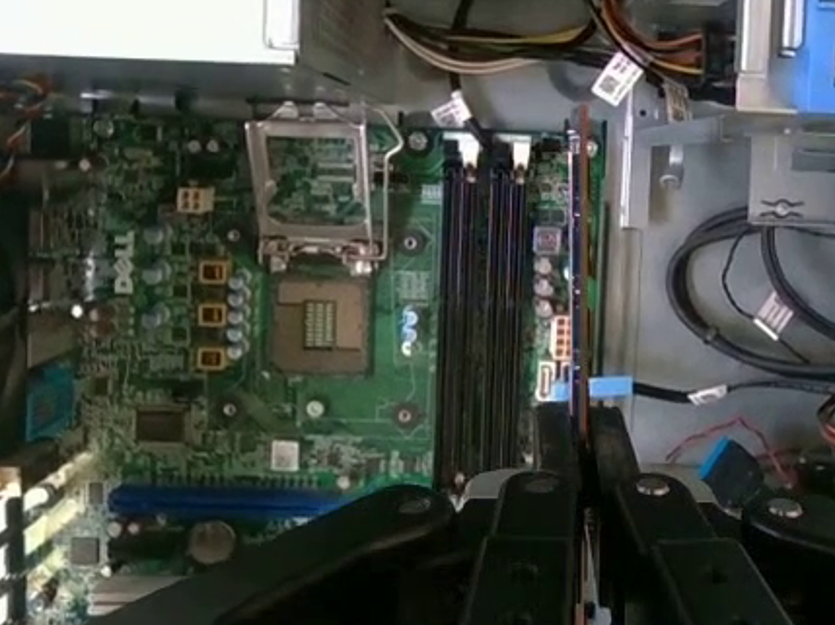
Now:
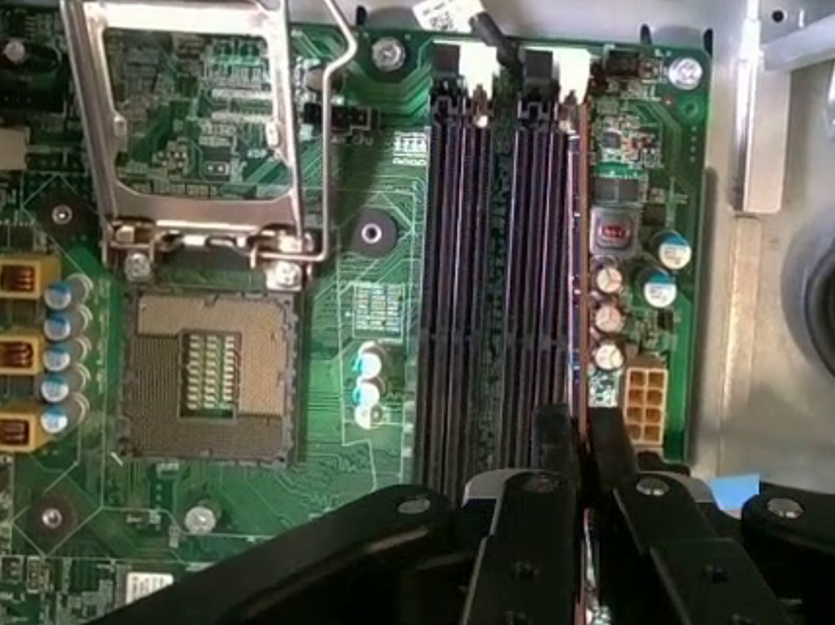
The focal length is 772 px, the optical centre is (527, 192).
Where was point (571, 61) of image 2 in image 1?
[520, 147]
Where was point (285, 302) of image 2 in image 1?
[361, 283]
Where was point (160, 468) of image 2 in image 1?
[290, 380]
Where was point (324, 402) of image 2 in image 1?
[384, 340]
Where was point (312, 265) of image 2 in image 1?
[377, 262]
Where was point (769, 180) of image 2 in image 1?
[641, 208]
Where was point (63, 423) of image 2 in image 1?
[239, 353]
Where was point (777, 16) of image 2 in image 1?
[642, 113]
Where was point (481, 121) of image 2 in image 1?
[471, 179]
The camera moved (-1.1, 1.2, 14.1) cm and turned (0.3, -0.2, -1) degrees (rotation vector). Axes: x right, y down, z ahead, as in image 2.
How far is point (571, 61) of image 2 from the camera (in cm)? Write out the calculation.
In image 1: (520, 147)
Lens distortion: small
Without the rotation = (520, 147) rotated by (-0.3, 0.2, 1) degrees = (523, 151)
Parallax in y = 151 - 61 = 90 px
Pixels from centre = 151 - 192 = -41 px
Depth = (focal length · move down - pixels from centre · move ahead) / parallax = (772 · 1.2 - (-41) · 14.1) / 90 = (926.4 - (-578.1)) / 90 = 1504.5 / 90 = 16.7 cm
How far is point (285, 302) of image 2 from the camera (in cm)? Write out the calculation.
In image 1: (361, 283)
Lens distortion: small
Without the rotation = (361, 283) rotated by (-0.3, 0.2, 1) degrees = (362, 284)
Parallax in x = 362 - 285 = 77 px
Pixels from centre = 362 - 527 = -165 px
Depth = (focal length · move right - pixels from centre · move ahead) / parallax = (772 · (-1.1) - (-165) · 14.1) / 77 = (-849.2 - (-2326.5)) / 77 = 1477.3 / 77 = 19.2 cm
